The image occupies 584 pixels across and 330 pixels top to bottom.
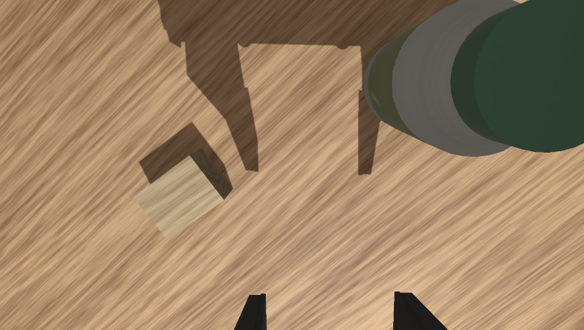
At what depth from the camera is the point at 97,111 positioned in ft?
0.630

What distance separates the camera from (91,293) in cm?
21.2

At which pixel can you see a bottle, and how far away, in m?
(485, 78), 0.074 m

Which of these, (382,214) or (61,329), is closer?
(382,214)

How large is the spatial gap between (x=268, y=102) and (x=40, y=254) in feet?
0.491

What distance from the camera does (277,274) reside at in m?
0.204

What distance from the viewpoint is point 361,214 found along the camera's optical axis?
0.195 metres

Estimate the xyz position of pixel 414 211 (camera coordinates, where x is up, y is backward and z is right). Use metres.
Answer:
(-0.023, -0.194, 0.062)

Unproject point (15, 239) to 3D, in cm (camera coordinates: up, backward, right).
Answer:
(-4.0, -20.8, -14.9)

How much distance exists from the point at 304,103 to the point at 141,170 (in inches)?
3.54

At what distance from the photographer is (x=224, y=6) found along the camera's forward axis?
0.588ft

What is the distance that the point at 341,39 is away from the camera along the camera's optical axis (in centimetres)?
17.9

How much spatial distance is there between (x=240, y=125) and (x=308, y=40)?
0.052 m

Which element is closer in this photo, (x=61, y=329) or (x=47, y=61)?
(x=47, y=61)

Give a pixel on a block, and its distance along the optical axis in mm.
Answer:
(184, 193), 176 mm

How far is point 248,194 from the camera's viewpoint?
0.196 meters

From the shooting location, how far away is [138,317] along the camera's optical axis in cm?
21.4
